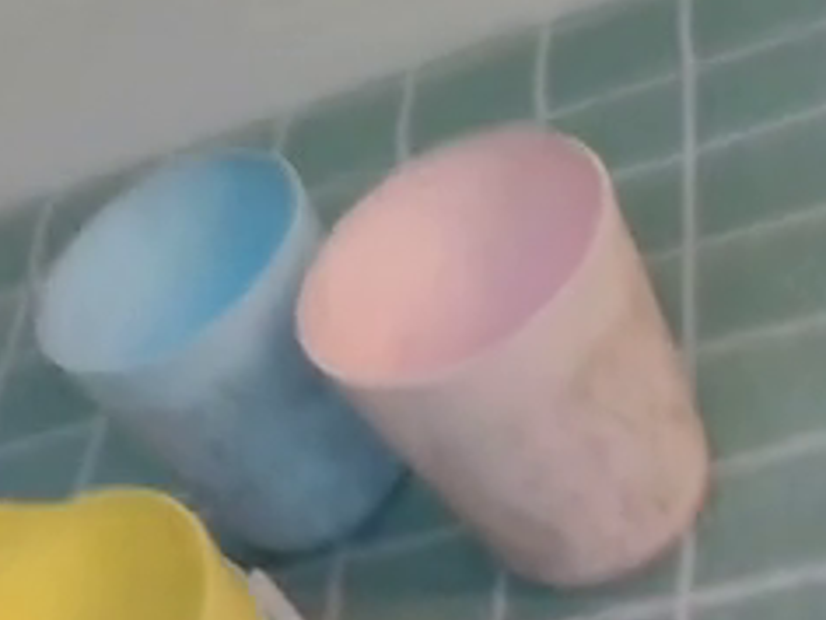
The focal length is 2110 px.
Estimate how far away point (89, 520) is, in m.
0.432
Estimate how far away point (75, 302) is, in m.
0.534
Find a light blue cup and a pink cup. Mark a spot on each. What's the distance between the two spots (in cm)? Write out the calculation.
Light blue cup: pixel (169, 299), depth ≈ 52.8 cm
Pink cup: pixel (495, 229), depth ≈ 48.8 cm
Difference in the image plane ≈ 8.0 cm
Depth difference = 52.8 - 48.8 = 4.0 cm
Distance = sqrt(difference in the image plane^2 + depth difference^2) = sqrt(8.0^2 + 4.0^2) = 8.9 cm
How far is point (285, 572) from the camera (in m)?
0.528
